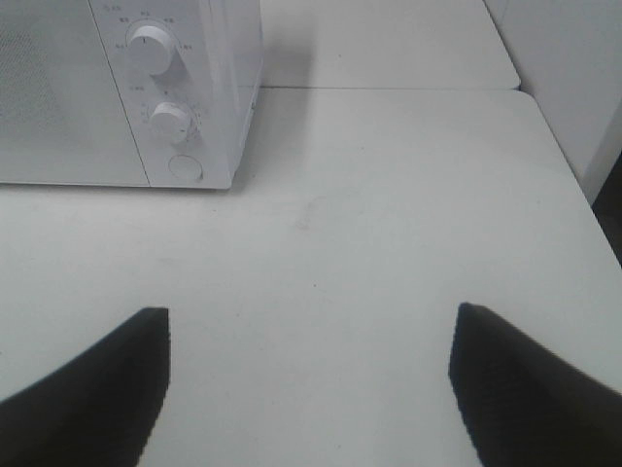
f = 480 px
Estimate the real-world distance between the point at <166, 233> and the point at <46, 424>. Roughly is fine.
462 millimetres
Is the point at <2, 46> nearer to the camera than the point at <586, 174>, or the other way round?
the point at <2, 46>
Taking the point at <200, 18> as the reference, how far behind it is the point at <166, 233> in depth? Roughly is fine.
108 millimetres
What is the distance between the point at <2, 46> and the point at <200, 18>, measured point to point? Roughly is fine.
183 millimetres
camera to the point at <30, 156> distance pls
Roughly is fine.
524 millimetres
